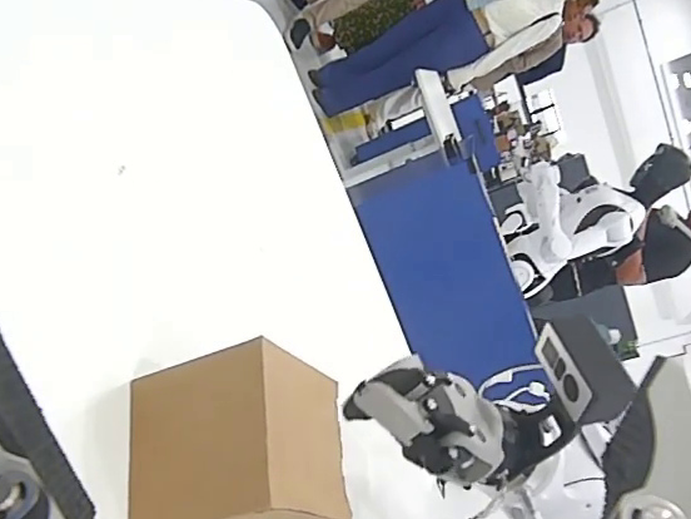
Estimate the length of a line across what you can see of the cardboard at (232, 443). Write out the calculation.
Physical size ≈ 10.7 cm
Edge pixels: (130, 454), (339, 432)
Apparent size = √((339 - 130)² + (454 - 432)²) = 210 px
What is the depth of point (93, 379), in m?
0.289
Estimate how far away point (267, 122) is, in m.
0.594
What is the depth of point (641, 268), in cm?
275.6
